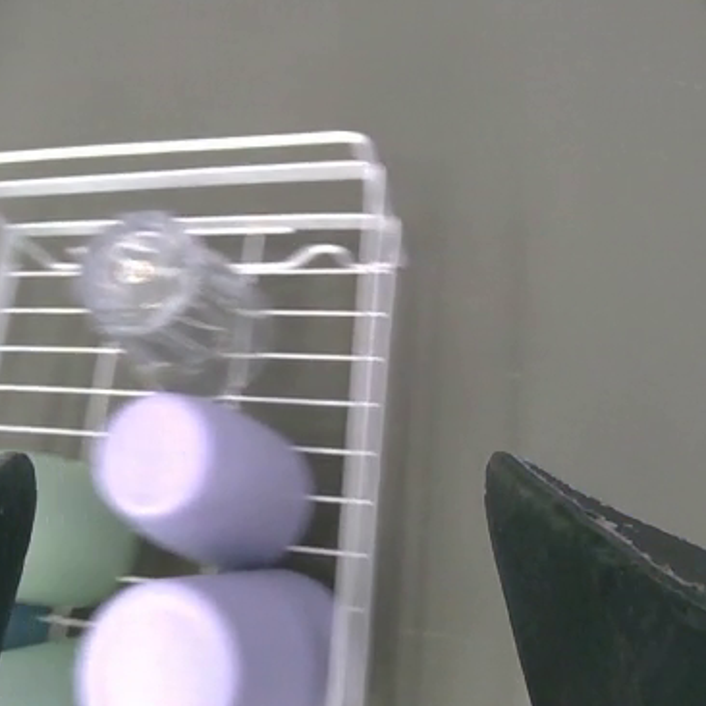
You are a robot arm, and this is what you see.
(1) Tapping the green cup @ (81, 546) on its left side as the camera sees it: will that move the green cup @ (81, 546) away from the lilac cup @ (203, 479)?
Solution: no
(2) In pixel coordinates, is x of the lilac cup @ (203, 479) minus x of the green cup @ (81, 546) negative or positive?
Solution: positive
